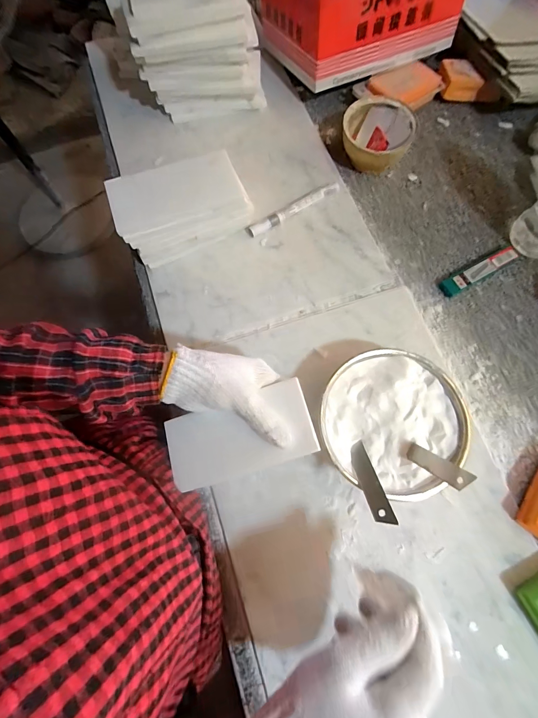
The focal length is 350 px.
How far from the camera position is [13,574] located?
15.2cm

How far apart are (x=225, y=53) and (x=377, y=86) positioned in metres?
0.232

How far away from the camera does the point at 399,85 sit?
0.524 m

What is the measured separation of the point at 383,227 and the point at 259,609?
48.9 cm

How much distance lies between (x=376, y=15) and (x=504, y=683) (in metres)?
0.778

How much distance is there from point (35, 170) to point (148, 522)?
1497 mm

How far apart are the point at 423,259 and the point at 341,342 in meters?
0.175

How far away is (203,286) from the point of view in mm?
448

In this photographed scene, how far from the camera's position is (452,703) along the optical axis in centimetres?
32.2

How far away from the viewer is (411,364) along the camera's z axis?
371 mm

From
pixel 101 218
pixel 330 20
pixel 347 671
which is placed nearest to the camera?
pixel 347 671

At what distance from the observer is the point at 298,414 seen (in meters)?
0.335

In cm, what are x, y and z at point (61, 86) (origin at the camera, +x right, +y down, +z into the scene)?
(-101.5, -133.4, 169.8)

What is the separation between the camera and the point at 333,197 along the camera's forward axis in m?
0.482

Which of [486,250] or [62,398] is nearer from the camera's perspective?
[62,398]

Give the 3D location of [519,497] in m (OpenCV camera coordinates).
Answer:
(0.274, 0.152, 0.380)

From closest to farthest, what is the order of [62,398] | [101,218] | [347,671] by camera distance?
1. [347,671]
2. [62,398]
3. [101,218]

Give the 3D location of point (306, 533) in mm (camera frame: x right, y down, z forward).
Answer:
(39, 184, 366)

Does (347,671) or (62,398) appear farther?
(62,398)

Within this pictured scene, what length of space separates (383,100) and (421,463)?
0.494 metres

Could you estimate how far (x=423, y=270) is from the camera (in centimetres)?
47.0

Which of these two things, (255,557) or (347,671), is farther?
(255,557)

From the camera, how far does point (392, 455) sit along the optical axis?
34.8cm
